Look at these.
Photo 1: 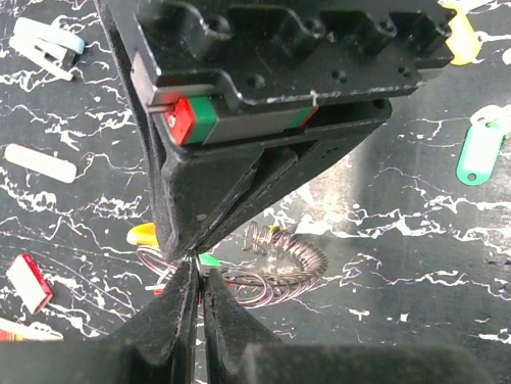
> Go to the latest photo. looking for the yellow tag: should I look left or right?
Right
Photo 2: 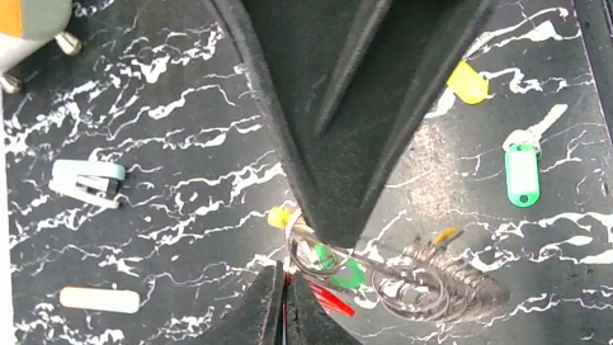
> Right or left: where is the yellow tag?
Right
